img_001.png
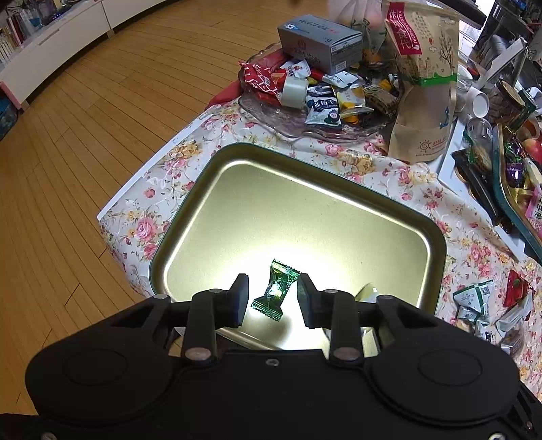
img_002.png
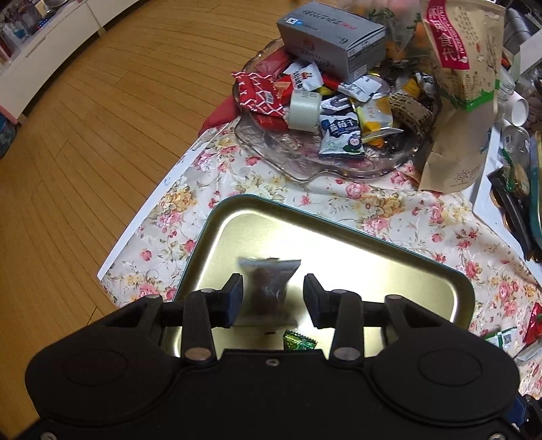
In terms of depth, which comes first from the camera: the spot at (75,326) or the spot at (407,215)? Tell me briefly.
It's the spot at (407,215).

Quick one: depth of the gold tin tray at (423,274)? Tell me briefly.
Around 10.0 inches.

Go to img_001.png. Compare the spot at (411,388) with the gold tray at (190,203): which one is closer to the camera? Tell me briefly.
The spot at (411,388), by the look of it.

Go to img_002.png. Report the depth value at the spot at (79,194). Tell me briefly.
Its depth is about 26.3 inches.

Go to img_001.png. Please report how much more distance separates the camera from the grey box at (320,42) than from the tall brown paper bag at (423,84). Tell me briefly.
2.3 inches, approximately.

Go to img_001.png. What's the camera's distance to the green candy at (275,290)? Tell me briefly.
Roughly 10.2 inches.

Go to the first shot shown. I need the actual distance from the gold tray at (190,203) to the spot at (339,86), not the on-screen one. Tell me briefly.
About 10.9 inches apart.

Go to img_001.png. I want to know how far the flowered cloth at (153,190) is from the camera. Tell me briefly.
I'd say 12.0 inches.

